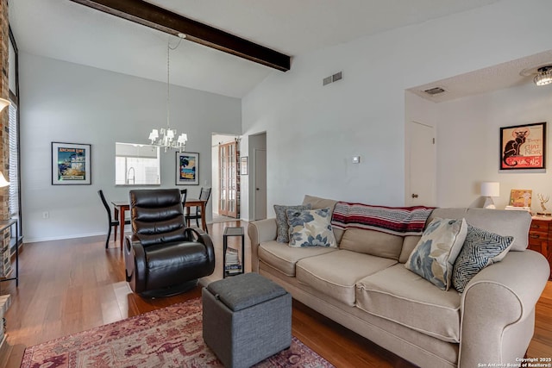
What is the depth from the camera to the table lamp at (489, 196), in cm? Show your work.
Edge pixels: (490, 181), (490, 208)
True size parallel to the image plane ≈ 35.0 cm
Size in the image = 208 − 181 = 27 px
Focal length ≈ 260 px
Distance from the camera = focal length × true size ÷ size in the image = 260 × 35.0 ÷ 27 = 337.0 cm
